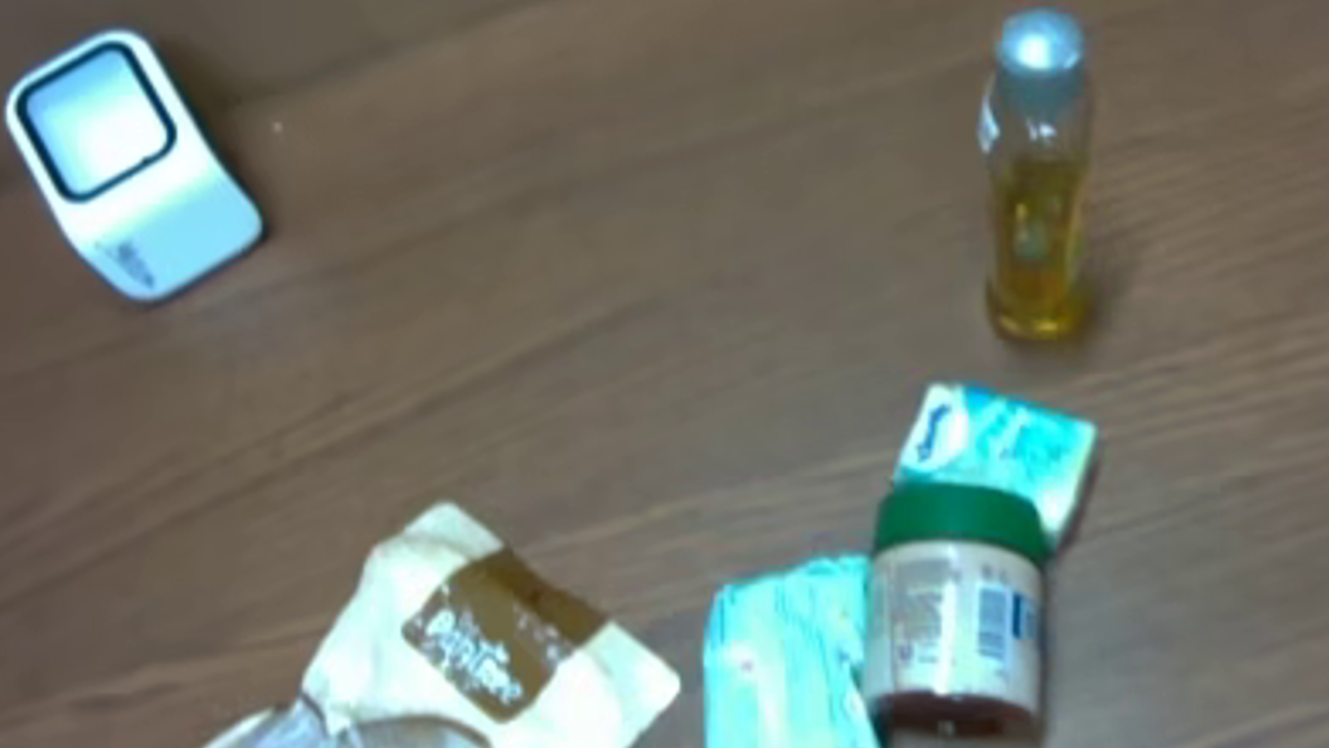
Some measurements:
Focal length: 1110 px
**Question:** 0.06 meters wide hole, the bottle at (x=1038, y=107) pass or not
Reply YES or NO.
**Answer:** YES

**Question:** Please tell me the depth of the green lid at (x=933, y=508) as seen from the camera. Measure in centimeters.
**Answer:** 41.9

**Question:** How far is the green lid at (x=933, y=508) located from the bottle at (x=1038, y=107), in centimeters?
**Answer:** 15.2

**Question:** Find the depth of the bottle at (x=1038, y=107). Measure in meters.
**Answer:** 0.396

